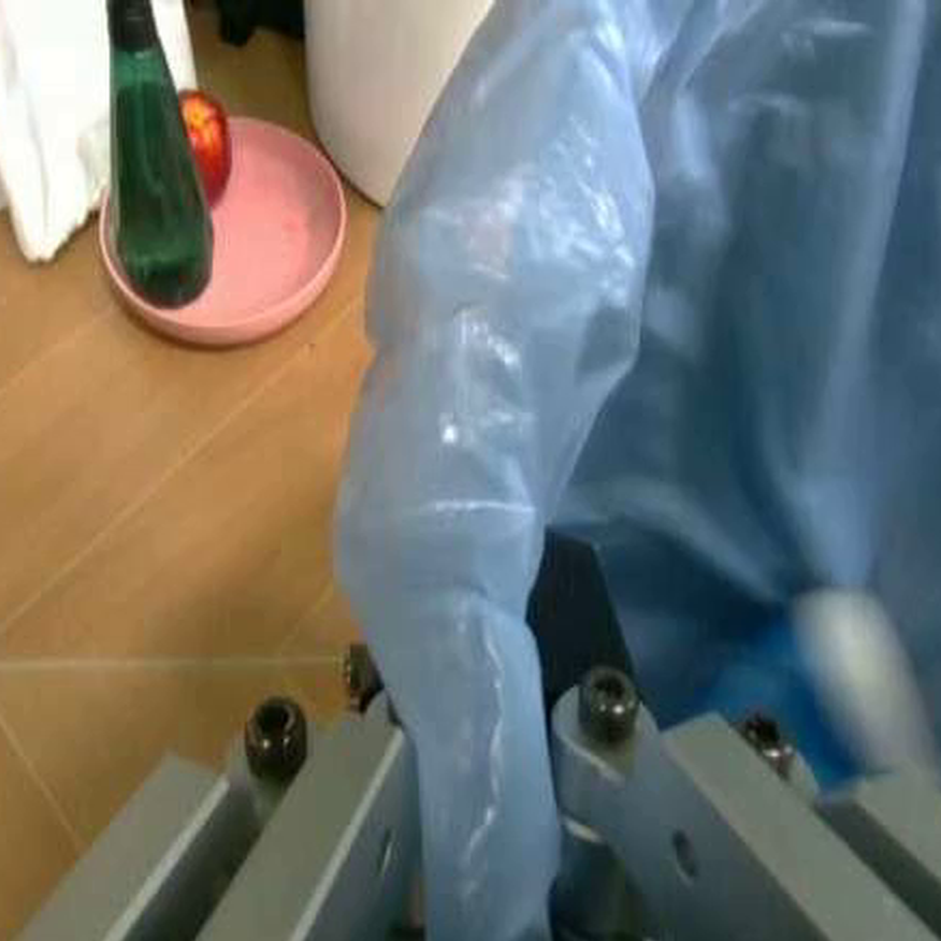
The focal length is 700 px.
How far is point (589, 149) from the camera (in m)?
0.105
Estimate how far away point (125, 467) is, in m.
0.517
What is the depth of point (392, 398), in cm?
9.4
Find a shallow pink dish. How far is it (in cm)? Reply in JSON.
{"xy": [258, 248], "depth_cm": 62.0}
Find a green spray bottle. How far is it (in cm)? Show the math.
Pixel: (155, 175)
Edges: (110, 159), (190, 147)
Span in the image = √((190 − 110)² + (159 − 147)²) = 81 px
Physical span ≈ 5.9 cm
Depth = focal length × physical span ÷ span in the image = 700 × 5.9 ÷ 81 = 51.0 cm
